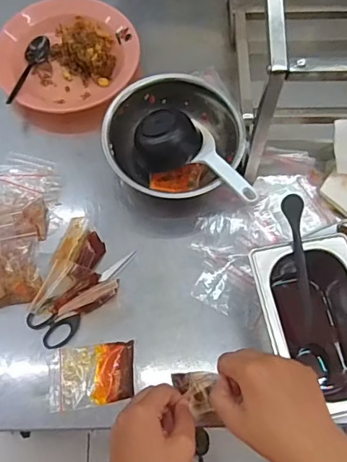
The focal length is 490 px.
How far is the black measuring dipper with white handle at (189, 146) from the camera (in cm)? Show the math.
Edge pixels: (138, 157), (252, 186)
Physical span ≈ 15.0 cm
Span in pixels = √((252 − 138)² + (186 − 157)²) = 118 px
Distance from the camera = focal length × physical span ÷ span in pixels = 490 × 15.0 ÷ 118 = 62.3 cm
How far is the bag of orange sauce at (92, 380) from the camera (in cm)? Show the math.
Edge pixels: (50, 376), (134, 376)
Physical span ≈ 9.6 cm
Span in pixels = 134 − 50 = 84 px
Distance from the camera = focal length × physical span ÷ span in pixels = 490 × 9.6 ÷ 84 = 56.0 cm
